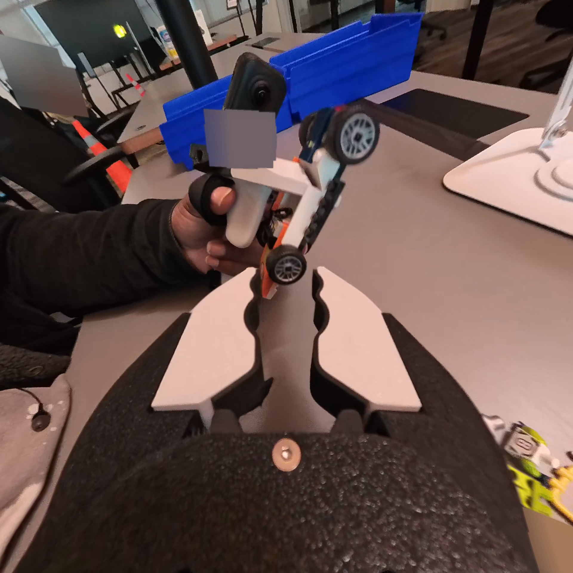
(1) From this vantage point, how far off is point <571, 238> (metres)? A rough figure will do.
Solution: About 0.22 metres.
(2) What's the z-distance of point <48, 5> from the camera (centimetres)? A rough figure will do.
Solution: About 343 centimetres.
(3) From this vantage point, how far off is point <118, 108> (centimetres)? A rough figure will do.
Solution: About 454 centimetres.
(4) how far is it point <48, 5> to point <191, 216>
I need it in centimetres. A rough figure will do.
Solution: About 608 centimetres.
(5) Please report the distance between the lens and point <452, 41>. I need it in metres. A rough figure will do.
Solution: About 2.86 metres.
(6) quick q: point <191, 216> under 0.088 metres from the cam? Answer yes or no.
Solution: No.
